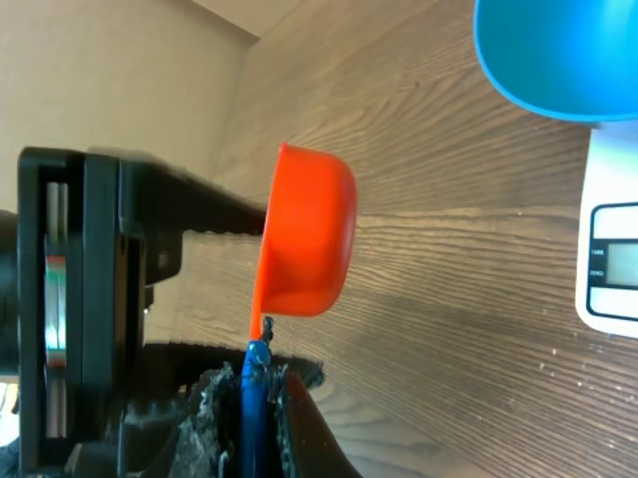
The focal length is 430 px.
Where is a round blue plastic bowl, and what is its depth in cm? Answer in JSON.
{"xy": [585, 59], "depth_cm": 21.8}
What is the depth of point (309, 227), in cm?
13.4
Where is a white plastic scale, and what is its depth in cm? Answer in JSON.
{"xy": [636, 226], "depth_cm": 20.3}
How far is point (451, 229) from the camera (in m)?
0.322
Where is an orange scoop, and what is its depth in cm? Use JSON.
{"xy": [309, 237], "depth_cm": 13.4}
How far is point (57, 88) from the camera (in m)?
0.745
